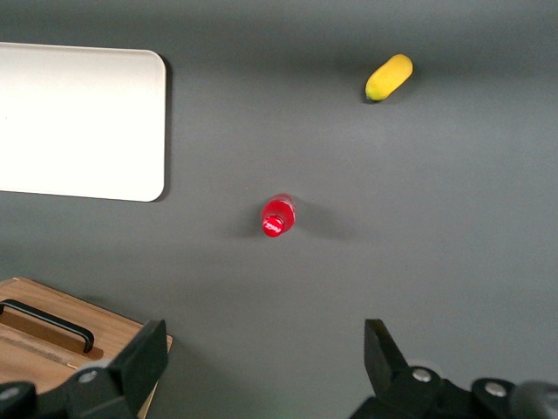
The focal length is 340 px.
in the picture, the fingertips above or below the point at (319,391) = above
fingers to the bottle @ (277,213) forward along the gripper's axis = 0.315 metres
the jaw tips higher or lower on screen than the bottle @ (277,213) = lower
